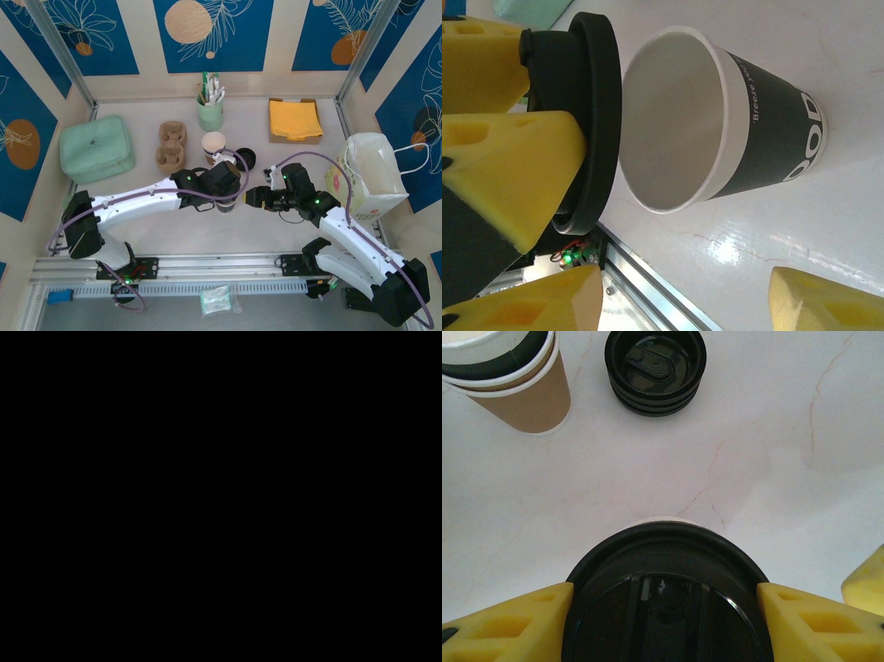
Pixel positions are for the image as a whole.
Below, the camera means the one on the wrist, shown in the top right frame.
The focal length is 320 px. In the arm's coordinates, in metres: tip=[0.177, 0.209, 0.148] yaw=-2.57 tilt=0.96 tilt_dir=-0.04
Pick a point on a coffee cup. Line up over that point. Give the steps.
Coffee cup: at (773, 135)
Spot straight below the gripper: (867, 229)
Offset right in the picture ≈ -0.015 m
Offset up in the picture ≈ 0.050 m
Picture right, in the arm's axes = (cos(yaw), sin(yaw)) = (cos(-2.57), sin(-2.57)) = (-0.841, -0.541)
Picture up, in the arm's axes = (-sin(yaw), cos(yaw)) = (0.541, -0.841)
Move = offset right × picture right + offset up × picture up = -0.015 × (-0.841, -0.541) + 0.050 × (0.541, -0.841) = (0.040, -0.034) m
Target = tip + move = (0.177, 0.209) + (0.040, -0.034) = (0.217, 0.175) m
Distance to move = √(0.040² + (-0.034)²) = 0.052 m
Lined up before the move (within 0.02 m)? 0.052 ≥ 0.02, so no
